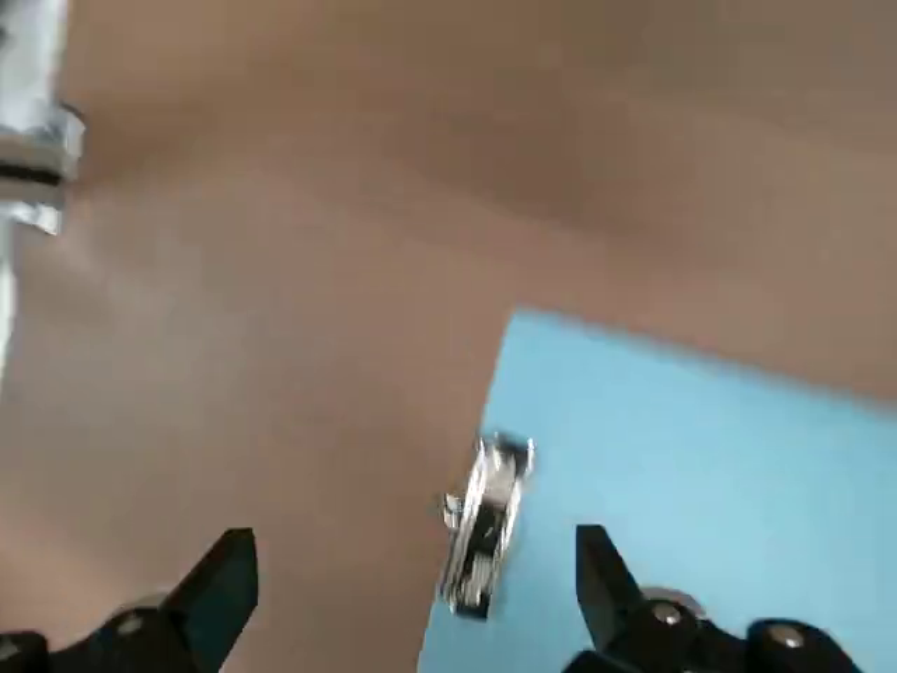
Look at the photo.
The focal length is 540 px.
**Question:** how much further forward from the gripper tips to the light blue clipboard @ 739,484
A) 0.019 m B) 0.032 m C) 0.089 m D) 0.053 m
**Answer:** C

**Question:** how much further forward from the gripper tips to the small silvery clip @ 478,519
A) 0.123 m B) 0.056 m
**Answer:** A

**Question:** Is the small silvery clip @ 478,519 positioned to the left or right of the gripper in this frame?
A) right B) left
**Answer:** A

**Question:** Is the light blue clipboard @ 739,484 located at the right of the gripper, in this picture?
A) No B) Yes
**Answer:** B

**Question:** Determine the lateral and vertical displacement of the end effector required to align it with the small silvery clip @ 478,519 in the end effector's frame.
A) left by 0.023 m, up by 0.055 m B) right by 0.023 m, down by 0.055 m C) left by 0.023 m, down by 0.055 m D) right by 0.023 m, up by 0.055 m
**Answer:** B

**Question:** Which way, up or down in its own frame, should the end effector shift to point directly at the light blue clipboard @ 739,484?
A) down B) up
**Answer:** A

